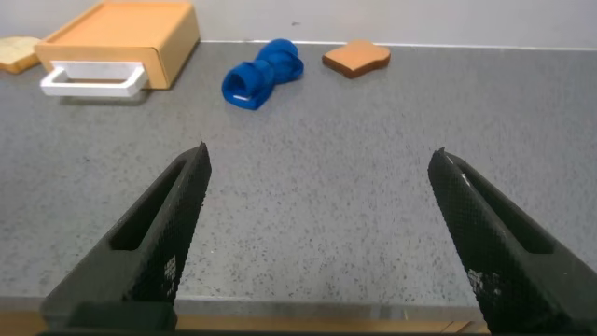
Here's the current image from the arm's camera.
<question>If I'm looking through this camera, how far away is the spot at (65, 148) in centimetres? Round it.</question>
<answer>42</answer>
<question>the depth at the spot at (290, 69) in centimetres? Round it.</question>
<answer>53</answer>
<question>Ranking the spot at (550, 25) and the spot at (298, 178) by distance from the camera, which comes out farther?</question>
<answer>spot at (550, 25)</answer>
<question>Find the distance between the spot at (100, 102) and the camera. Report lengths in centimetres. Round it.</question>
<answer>50</answer>
